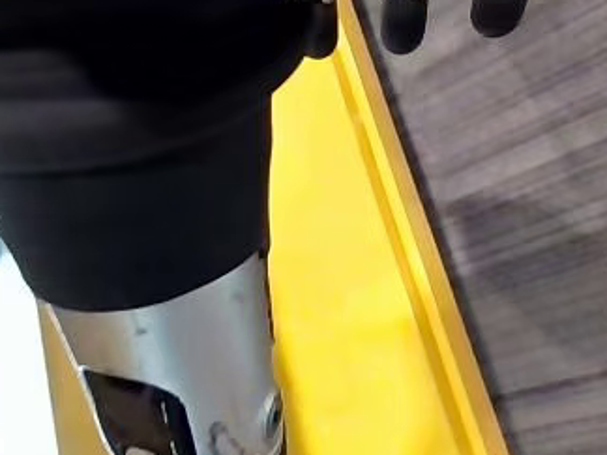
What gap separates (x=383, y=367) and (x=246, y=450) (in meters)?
0.356

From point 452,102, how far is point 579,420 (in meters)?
0.344

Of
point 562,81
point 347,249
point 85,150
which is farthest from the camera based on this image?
point 562,81

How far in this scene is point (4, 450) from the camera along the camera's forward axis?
89.6 cm

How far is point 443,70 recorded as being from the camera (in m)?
0.636

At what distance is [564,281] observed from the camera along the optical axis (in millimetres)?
562

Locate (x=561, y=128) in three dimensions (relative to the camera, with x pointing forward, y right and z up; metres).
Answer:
(0.568, 0.263, 0.102)

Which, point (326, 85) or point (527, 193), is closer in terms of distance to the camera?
point (326, 85)

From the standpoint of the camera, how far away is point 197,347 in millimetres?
64

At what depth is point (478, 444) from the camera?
16.03 inches

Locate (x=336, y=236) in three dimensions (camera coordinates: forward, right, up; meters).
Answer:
(0.444, 0.026, -0.006)

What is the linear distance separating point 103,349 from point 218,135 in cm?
2.7

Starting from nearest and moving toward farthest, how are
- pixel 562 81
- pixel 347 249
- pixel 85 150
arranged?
1. pixel 85 150
2. pixel 347 249
3. pixel 562 81

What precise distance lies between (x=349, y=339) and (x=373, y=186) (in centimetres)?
11.8

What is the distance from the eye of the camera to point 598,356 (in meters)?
0.544

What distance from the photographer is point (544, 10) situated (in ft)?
1.900

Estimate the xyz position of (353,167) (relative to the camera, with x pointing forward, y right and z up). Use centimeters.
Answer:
(44.5, 3.9, 4.8)

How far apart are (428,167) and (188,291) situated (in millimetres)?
604

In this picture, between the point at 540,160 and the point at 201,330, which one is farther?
the point at 540,160

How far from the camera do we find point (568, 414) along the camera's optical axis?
0.555m

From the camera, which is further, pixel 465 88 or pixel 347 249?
pixel 465 88

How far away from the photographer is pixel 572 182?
22.09 inches

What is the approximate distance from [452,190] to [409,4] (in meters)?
0.469
